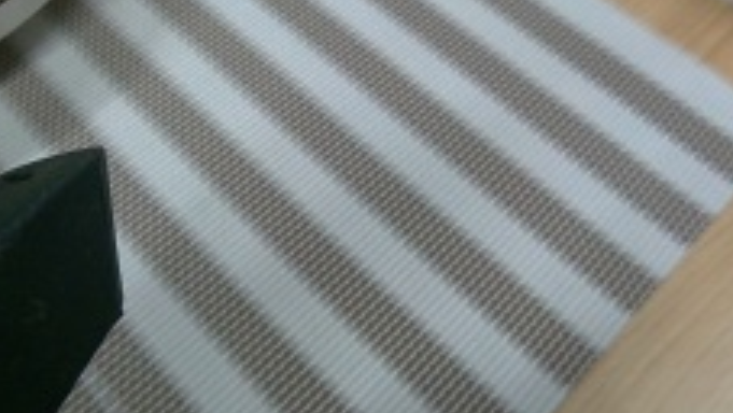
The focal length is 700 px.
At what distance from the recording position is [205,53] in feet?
0.620

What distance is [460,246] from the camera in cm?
16.3

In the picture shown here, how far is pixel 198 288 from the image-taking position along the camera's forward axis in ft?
0.524

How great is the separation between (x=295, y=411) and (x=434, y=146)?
0.232 feet

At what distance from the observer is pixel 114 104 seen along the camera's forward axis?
182 mm

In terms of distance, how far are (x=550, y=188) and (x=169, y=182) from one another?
0.304 feet

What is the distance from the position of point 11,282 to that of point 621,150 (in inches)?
5.73

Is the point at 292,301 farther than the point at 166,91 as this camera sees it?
No

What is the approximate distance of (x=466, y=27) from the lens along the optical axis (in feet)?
0.630

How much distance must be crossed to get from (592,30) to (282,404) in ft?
0.418

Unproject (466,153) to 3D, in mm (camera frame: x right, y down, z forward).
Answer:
(25, -13, 174)

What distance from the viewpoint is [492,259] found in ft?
0.531

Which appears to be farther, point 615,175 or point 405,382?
point 615,175

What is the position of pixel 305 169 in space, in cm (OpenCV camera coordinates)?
(-1.5, -0.9, 17.3)

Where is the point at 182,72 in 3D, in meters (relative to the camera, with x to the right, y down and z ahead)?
(-0.049, -0.036, 0.186)

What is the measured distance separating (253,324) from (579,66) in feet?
0.354

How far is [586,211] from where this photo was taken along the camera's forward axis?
16.7 centimetres

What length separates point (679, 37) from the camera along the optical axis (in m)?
0.189

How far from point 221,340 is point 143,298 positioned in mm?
20

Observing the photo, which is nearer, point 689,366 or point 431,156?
point 689,366

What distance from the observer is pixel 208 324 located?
0.513ft
